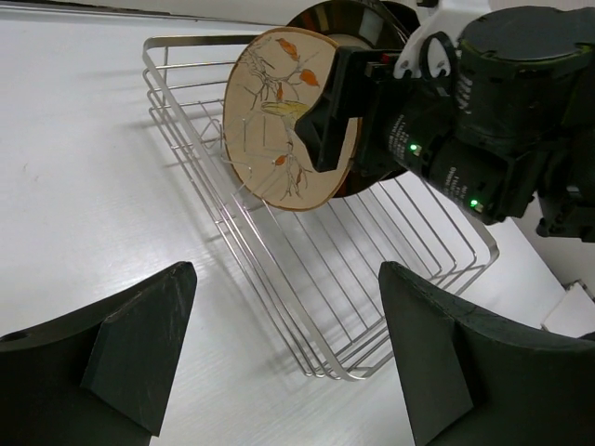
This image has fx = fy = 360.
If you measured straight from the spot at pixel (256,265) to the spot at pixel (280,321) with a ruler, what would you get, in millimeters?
about 71 mm
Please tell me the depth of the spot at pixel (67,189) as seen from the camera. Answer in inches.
about 14.7 in
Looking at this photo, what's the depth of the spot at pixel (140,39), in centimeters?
about 52.5 cm
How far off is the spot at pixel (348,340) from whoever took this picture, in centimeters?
about 43.6 cm
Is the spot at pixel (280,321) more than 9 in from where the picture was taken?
yes
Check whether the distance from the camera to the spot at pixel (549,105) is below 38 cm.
yes
